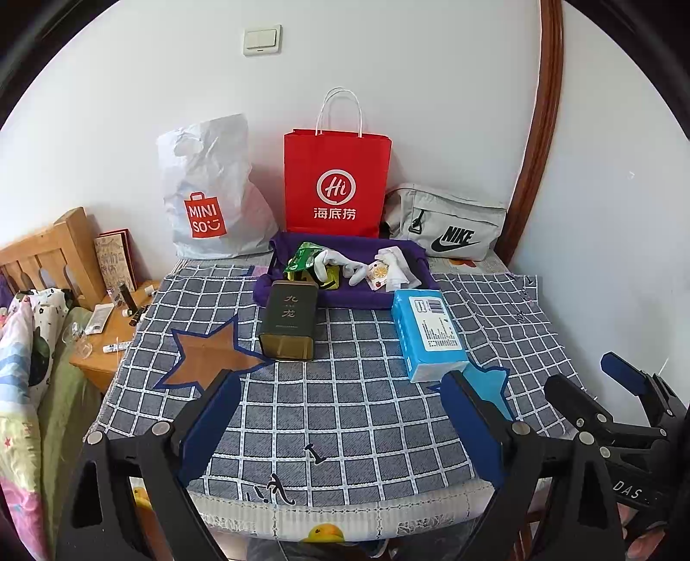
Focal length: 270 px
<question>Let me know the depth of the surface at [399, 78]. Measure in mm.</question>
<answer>473 mm.</answer>
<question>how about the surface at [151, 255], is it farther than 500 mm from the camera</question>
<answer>Yep.</answer>
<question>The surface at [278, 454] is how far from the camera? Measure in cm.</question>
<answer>28.8 cm.</answer>
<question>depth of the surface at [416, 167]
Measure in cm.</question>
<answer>64.4 cm.</answer>
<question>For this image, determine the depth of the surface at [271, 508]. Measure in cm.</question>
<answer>23.4 cm.</answer>
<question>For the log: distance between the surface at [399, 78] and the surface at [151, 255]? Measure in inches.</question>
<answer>35.8 in.</answer>
